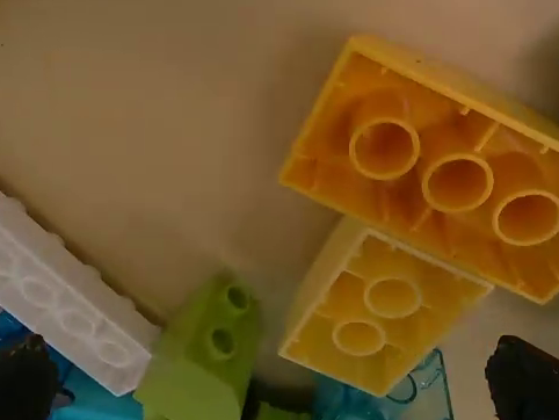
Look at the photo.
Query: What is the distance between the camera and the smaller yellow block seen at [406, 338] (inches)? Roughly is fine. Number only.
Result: 5
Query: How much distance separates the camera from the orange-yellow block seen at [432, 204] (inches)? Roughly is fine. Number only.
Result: 4
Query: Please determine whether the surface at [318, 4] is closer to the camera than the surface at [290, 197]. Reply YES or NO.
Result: YES
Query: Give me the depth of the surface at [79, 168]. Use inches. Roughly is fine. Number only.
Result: 5
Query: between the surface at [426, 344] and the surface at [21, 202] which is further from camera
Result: surface at [21, 202]
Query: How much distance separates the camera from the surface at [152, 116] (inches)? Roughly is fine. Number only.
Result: 5
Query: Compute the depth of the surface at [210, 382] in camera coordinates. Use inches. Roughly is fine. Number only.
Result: 5
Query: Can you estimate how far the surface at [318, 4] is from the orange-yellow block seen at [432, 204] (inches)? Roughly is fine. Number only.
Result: 2
